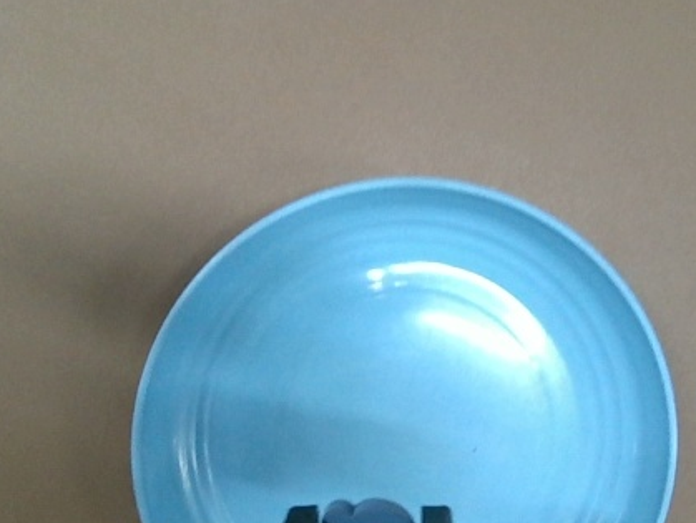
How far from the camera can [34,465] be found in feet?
0.83

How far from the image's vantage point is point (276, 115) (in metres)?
0.25

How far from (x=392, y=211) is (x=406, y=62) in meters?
0.06

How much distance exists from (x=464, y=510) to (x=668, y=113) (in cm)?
17.8

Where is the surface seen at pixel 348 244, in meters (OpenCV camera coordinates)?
(0.000, -0.006, 0.241)

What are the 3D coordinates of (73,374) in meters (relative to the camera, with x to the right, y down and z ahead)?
(-0.104, 0.044, 0.254)

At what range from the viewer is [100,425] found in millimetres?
254

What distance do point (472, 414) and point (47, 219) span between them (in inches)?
7.02

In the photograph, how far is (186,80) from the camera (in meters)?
0.26

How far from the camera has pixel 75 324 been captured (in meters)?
0.26

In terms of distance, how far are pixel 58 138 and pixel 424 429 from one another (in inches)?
6.97

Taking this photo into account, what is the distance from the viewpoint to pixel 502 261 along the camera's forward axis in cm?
24.1

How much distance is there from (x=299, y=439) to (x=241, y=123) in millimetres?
123

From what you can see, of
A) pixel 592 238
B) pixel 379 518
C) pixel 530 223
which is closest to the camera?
pixel 379 518

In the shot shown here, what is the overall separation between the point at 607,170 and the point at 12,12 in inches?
9.18

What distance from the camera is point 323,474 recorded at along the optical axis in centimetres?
24.6

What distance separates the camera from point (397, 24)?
25.2 centimetres

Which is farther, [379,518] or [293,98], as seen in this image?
[293,98]

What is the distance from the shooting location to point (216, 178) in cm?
25.4

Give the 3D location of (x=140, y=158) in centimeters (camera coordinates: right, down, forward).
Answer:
(-7.8, -3.9, 25.5)

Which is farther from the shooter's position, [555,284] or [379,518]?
[555,284]

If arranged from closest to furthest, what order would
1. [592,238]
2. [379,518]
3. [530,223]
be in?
[379,518] < [530,223] < [592,238]
